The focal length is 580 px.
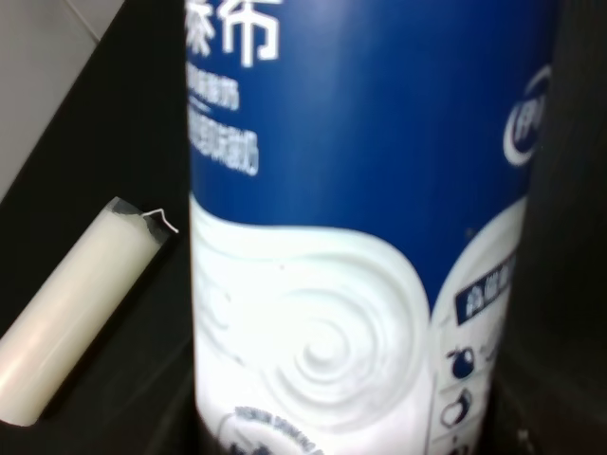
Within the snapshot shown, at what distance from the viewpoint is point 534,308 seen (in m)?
0.34

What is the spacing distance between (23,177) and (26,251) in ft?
0.22

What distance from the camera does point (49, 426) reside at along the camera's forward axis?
1.319 feet

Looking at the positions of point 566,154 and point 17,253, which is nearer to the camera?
point 566,154

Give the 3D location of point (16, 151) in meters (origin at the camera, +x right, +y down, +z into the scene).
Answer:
(-0.235, -0.060, 0.479)

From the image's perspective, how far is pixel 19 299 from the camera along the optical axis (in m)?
0.44

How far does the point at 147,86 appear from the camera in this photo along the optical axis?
47.2cm

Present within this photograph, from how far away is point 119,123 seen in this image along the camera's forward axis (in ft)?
1.54

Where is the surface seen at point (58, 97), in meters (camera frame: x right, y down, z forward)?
(-0.205, -0.106, 0.487)

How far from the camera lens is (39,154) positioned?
1.594 feet

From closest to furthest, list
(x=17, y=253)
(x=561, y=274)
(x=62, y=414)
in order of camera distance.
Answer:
(x=561, y=274), (x=62, y=414), (x=17, y=253)

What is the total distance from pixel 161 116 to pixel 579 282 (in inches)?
12.62

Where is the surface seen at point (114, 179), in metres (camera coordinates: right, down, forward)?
(-0.148, -0.035, 0.453)

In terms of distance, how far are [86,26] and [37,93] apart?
2.73 inches

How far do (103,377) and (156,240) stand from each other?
10.3cm

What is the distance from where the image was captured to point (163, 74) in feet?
1.55

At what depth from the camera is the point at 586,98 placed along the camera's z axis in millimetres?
362

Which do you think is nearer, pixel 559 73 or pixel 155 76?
pixel 559 73

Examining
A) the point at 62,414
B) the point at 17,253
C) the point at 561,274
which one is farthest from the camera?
the point at 17,253

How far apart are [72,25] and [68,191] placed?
0.14 meters

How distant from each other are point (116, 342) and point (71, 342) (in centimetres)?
3.6

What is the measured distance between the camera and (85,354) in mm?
417

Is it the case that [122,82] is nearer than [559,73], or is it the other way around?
[559,73]
